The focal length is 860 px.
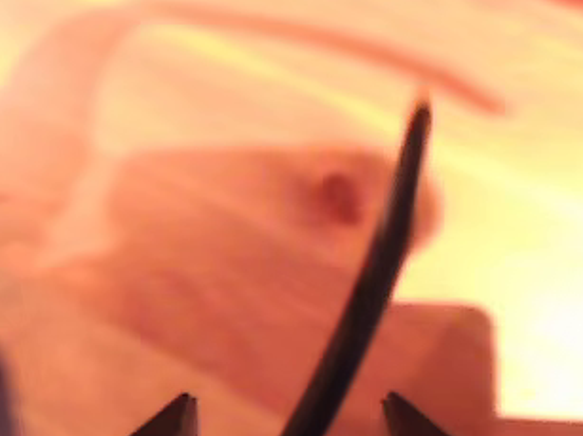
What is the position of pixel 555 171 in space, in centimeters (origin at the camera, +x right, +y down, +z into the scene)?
(7.3, -1.3, 24.1)

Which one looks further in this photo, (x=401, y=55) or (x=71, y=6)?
(x=71, y=6)

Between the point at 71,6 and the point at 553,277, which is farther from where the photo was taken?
the point at 71,6

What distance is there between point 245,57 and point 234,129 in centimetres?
2.2

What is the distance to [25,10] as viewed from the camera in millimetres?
277

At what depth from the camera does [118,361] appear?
25.7 centimetres

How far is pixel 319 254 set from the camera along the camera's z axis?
0.821ft

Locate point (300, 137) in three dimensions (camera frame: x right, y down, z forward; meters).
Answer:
(0.003, -0.024, 0.255)

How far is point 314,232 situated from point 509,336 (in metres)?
0.062

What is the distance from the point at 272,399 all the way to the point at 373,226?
58 millimetres

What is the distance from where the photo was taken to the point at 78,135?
0.268m

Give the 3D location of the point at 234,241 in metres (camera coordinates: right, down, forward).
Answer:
(-0.017, 0.007, 0.255)

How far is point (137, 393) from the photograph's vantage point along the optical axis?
255mm

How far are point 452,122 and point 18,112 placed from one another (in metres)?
0.136

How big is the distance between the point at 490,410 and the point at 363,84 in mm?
100

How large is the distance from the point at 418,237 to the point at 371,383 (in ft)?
0.144

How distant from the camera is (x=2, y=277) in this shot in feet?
0.878

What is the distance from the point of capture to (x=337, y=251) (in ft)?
0.818

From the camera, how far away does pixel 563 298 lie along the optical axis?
0.237 m

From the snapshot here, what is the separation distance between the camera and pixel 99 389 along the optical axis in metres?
0.258
